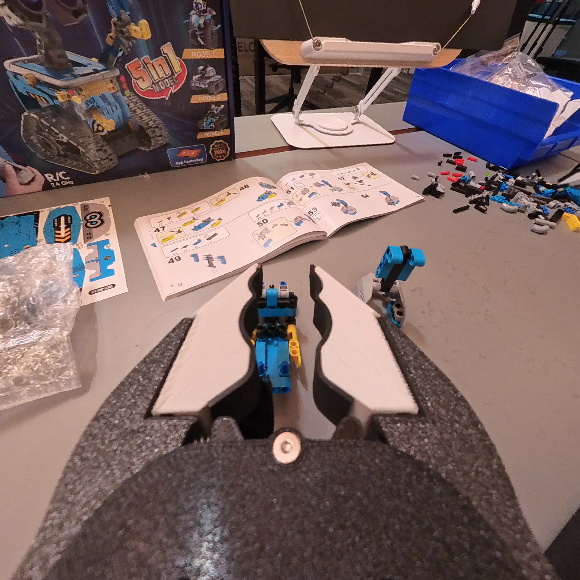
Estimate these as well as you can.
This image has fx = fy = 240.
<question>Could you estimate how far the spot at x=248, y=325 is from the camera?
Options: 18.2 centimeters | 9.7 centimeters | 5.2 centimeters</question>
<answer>9.7 centimeters</answer>
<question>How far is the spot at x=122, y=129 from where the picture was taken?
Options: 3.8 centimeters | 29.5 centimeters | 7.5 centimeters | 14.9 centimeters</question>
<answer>29.5 centimeters</answer>
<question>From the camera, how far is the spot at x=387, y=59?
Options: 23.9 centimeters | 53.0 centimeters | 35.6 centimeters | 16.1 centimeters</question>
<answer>35.6 centimeters</answer>
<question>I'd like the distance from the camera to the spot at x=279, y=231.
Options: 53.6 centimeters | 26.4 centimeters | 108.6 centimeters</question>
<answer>26.4 centimeters</answer>
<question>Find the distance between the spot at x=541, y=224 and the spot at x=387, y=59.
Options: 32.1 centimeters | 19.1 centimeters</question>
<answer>32.1 centimeters</answer>
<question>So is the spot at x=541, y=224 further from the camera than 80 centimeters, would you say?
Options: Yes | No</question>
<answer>No</answer>
